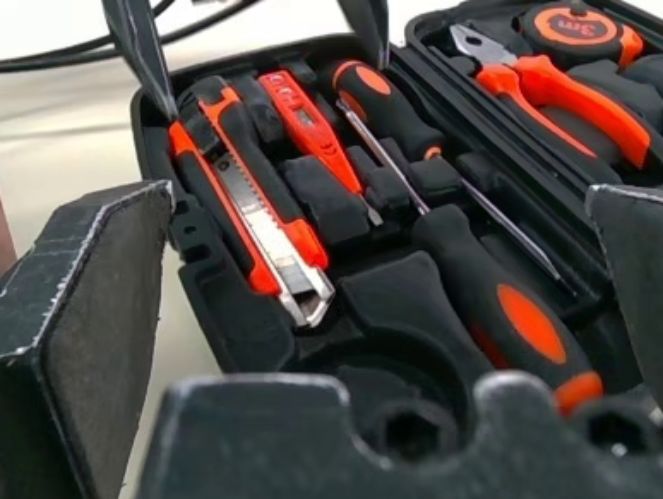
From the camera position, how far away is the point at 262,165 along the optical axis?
27.4 cm

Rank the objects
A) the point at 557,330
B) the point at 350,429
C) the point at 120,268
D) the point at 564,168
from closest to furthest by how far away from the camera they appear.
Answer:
the point at 350,429 < the point at 120,268 < the point at 557,330 < the point at 564,168

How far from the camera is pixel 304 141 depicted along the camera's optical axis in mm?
295

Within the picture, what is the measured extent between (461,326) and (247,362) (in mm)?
69

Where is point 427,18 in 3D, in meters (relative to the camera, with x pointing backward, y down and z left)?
(-0.361, -0.127, -0.053)

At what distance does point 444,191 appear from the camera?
271mm

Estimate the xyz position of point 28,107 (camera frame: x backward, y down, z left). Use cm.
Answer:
(-36.6, -7.8, 16.7)

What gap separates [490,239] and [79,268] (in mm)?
212

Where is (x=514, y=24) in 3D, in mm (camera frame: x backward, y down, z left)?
(-377, -129, -106)

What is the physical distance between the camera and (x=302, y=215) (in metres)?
0.261

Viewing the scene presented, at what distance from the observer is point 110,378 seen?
73 mm

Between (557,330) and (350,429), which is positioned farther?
(557,330)

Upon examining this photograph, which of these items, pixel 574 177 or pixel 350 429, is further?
pixel 574 177

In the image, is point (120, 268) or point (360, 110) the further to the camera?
point (360, 110)

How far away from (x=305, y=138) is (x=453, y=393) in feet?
0.442

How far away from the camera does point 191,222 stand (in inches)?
10.26

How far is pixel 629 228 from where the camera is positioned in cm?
9.0

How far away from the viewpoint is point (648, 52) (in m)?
0.360

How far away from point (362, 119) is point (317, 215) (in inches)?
2.90

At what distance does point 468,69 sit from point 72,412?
0.991 feet

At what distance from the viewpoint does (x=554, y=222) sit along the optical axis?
0.253 meters

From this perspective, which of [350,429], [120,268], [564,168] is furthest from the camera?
[564,168]

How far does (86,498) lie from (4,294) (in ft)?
0.070
